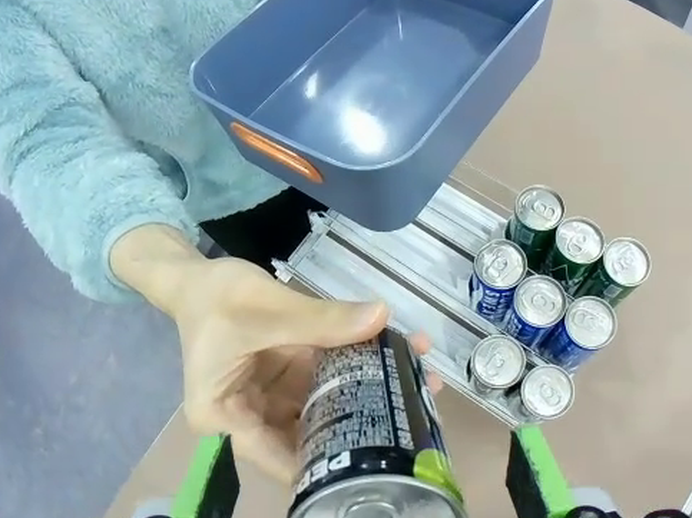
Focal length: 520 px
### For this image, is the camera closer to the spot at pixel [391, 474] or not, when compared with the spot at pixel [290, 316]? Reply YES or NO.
YES.

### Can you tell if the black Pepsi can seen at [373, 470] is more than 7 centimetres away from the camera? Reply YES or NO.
YES.

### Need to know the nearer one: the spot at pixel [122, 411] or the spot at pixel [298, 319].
The spot at pixel [298, 319].

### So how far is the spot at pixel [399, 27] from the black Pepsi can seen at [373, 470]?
Around 46.1 centimetres.

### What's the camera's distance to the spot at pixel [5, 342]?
Around 176.6 centimetres.

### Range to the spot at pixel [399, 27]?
Around 47.3 centimetres.

